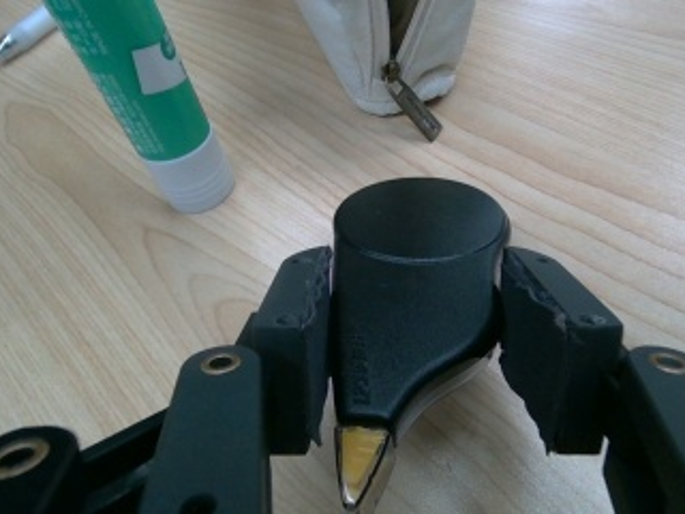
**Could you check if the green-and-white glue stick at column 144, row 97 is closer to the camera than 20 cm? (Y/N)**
Y

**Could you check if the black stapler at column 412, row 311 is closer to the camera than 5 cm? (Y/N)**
N

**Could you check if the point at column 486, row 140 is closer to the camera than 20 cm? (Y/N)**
Y

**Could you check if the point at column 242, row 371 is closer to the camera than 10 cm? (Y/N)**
Y

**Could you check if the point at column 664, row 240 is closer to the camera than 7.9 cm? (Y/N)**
N

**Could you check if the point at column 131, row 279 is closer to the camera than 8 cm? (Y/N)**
N

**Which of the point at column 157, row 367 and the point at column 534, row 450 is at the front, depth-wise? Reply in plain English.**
Looks like the point at column 534, row 450.

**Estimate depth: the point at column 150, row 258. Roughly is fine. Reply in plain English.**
I'd estimate 16 cm.

